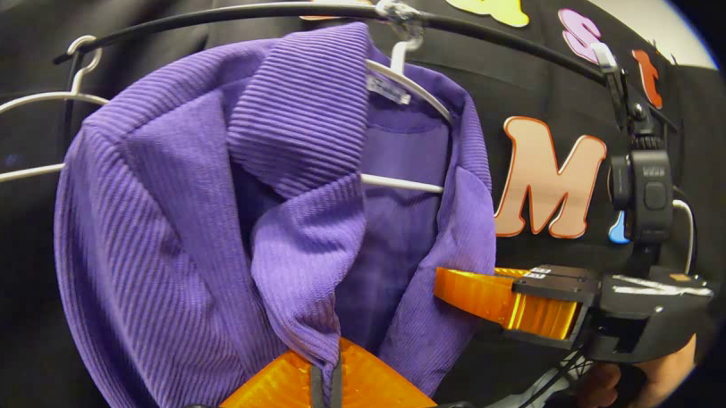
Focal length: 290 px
Looking through the camera, the spot at (x=288, y=218) is about 11.3 centimetres away.
Looking through the camera, the spot at (x=127, y=61) is about 33.3 centimetres away.
Looking through the camera, the spot at (x=340, y=237) is about 11.4 centimetres away.
Looking through the camera, the spot at (x=461, y=112) is about 24.2 centimetres away.
Looking through the camera, the spot at (x=384, y=390) is about 8.5 centimetres away.
Looking through the camera, the spot at (x=452, y=24) is about 19.9 centimetres away.
